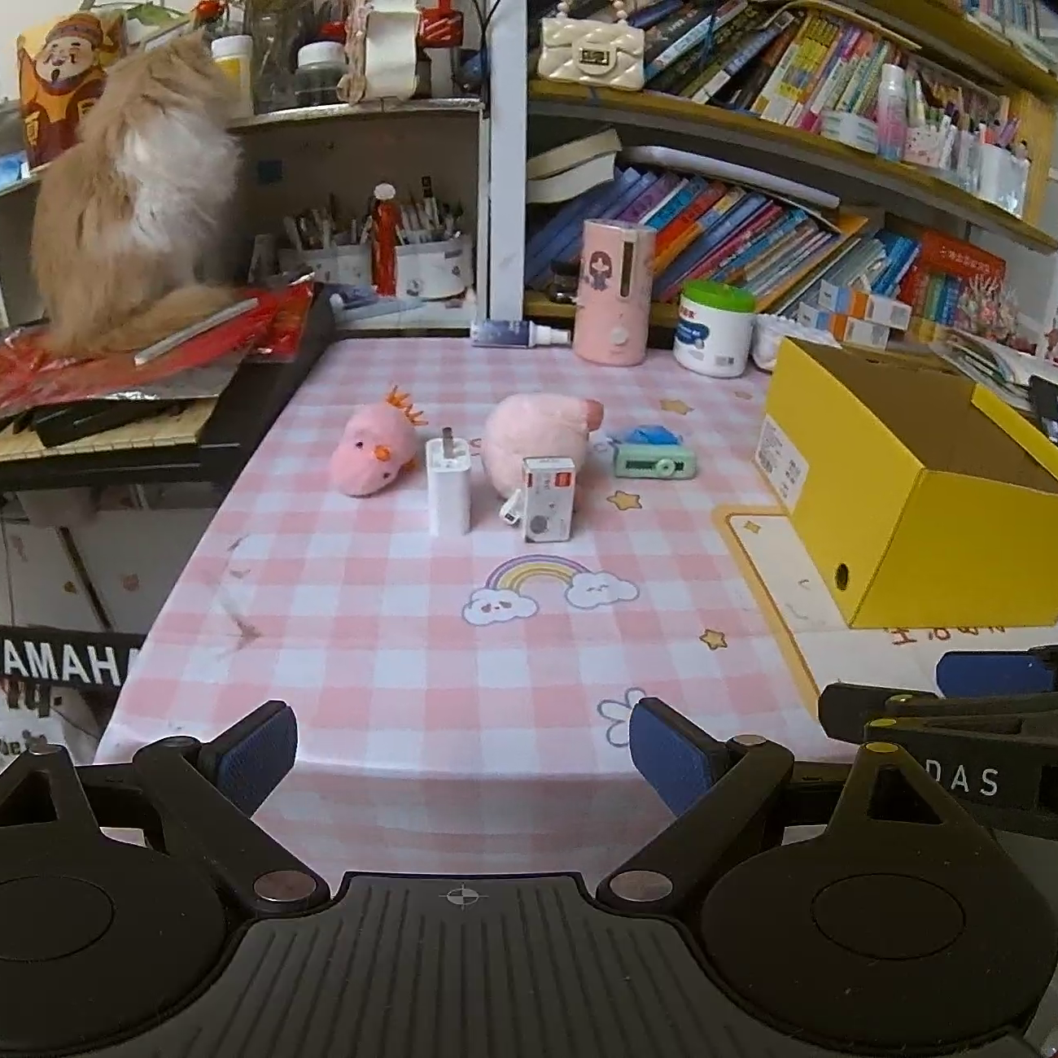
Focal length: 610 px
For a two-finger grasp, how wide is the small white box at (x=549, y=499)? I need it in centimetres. 3.6
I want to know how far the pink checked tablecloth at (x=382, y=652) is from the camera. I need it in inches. 12.7
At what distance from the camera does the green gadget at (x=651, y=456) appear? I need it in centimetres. 45.7
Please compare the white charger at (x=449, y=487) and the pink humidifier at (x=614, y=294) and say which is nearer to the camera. white charger
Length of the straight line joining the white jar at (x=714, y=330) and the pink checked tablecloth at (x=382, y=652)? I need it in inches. 21.6
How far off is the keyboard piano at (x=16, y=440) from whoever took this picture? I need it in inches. 20.3
